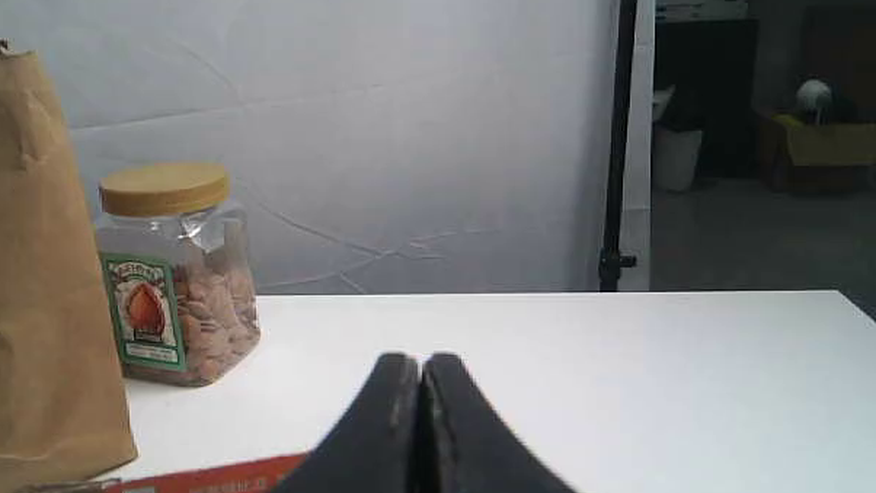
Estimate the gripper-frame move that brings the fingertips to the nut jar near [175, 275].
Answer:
Using the gripper's own axes, the move from the fingertips to the nut jar near [175, 275] is 6.5 inches left, 5.2 inches down and 15.0 inches forward.
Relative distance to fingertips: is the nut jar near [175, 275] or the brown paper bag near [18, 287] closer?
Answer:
Comparing distances from the fingertips to the nut jar near [175, 275] and to the brown paper bag near [18, 287], the shorter one belongs to the brown paper bag.
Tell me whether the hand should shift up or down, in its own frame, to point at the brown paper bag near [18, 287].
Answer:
In gripper coordinates, the vertical direction toward the brown paper bag near [18, 287] is down.
